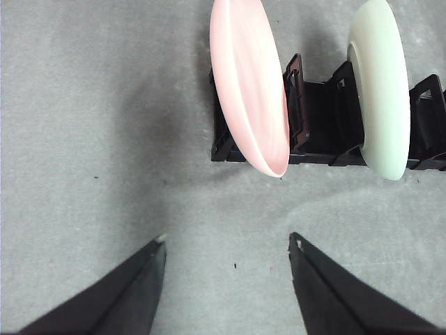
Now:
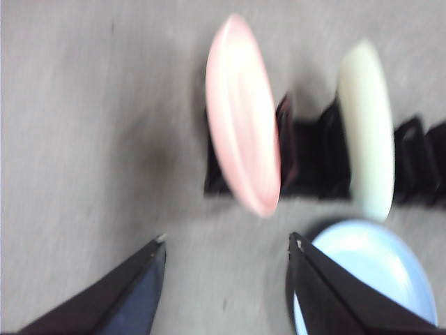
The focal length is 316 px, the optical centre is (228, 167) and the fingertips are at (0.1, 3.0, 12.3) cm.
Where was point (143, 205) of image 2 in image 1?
[150, 171]
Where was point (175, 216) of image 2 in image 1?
[183, 180]
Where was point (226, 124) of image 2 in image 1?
[233, 91]
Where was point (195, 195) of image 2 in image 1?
[202, 159]
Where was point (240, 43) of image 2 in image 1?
[244, 5]
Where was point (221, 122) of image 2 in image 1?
[228, 89]
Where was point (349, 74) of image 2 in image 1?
[363, 30]
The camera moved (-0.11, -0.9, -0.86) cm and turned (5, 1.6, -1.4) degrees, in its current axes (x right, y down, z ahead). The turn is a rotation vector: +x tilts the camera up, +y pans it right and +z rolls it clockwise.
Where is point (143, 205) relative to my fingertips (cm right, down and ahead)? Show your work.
In image 1: (150, 171)
Lens distortion: small
Without the rotation = (150, 171) rotated by (-5, -1.6, 1.4) degrees = (140, 197)
Parallax in y = 197 - 205 = -8 px, too small to triangulate
Depth ≈ 36.7 cm
Right of the camera = (x - centre x) · depth / focal length = (143 - 228) · 36.7 / 316 = -9.9 cm
Down from the camera = (y - centre y) · depth / focal length = (205 - 167) · 36.7 / 316 = 4.4 cm
From the fingertips = (right, down, depth) - fingertips = (-9.9, 4.4, 36.7) - (0.1, 3.0, 12.3) = (-10.0, 1.4, 24.4) cm
Between the fingers? no
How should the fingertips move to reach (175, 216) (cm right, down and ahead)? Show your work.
In image 1: (183, 180)
Lens distortion: small
Without the rotation = (183, 180) rotated by (-5, -1.6, 1.4) degrees = (173, 207)
Parallax in y = 207 - 216 = -9 px, too small to triangulate
Depth ≈ 37.3 cm
Right of the camera = (x - centre x) · depth / focal length = (175 - 228) · 37.3 / 316 = -6.3 cm
Down from the camera = (y - centre y) · depth / focal length = (216 - 167) · 37.3 / 316 = 5.8 cm
From the fingertips = (right, down, depth) - fingertips = (-6.3, 5.8, 37.3) - (0.1, 3.0, 12.3) = (-6.4, 2.8, 25.0) cm
Between the fingers? no
